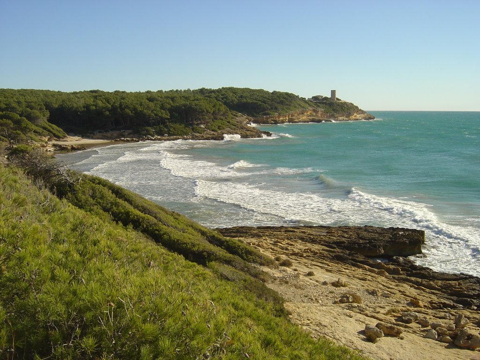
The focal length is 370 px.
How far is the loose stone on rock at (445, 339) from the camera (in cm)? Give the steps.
Endpoints: (437, 338), (452, 341)
Real span: about 32.6 cm
Apparent span = sqrt((452 - 437)^2 + (341 - 338)^2) = 15 px
Distance = focal length * real span / apparent span = 370 * 32.6 / 15 = 804.1 cm
